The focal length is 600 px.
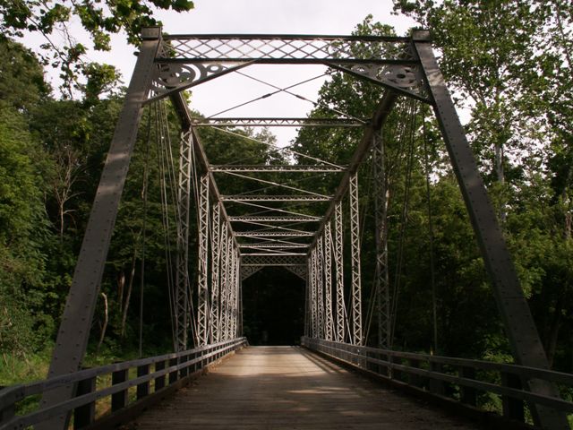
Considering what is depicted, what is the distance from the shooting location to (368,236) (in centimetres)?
3366

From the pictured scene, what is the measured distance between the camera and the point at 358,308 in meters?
19.2

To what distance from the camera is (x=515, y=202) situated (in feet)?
85.7

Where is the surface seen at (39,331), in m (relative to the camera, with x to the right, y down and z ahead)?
(-10.98, 5.16, 26.80)

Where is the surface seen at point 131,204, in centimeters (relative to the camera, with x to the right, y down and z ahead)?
(-846, -56, 3278)

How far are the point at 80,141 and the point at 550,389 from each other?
7392 mm

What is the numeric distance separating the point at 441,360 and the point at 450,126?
3.07 meters

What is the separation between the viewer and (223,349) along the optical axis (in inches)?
784

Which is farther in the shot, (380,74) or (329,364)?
(329,364)

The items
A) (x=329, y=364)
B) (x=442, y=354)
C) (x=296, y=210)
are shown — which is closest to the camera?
(x=329, y=364)

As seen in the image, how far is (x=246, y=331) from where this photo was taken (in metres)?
50.9

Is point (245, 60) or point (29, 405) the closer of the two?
point (245, 60)

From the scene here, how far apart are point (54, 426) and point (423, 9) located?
69.9ft

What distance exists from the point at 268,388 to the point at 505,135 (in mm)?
13263

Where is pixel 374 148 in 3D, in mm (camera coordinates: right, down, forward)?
(2107, -1593, 14375)

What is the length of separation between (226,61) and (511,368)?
19.5 feet

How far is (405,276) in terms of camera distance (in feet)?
78.2

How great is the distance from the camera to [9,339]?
69.8 ft

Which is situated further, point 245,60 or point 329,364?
point 329,364

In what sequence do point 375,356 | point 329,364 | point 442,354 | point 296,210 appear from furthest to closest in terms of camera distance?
point 296,210
point 442,354
point 329,364
point 375,356

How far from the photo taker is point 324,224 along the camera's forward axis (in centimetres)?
2939

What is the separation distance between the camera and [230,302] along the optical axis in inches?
1334

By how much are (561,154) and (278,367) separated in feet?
38.1
